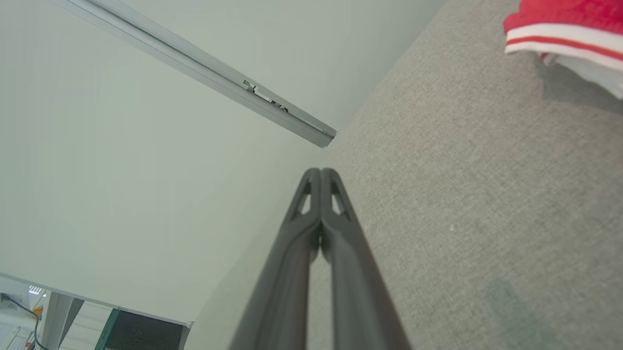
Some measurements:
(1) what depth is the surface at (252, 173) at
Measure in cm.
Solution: 80.1 cm
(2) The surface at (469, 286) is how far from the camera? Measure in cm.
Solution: 15.5 cm
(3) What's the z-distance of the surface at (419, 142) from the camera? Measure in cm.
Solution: 24.0 cm
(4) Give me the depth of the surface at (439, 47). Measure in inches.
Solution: 11.3 in
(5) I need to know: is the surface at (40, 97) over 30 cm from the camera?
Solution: yes
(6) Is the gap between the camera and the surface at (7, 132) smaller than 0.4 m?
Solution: no
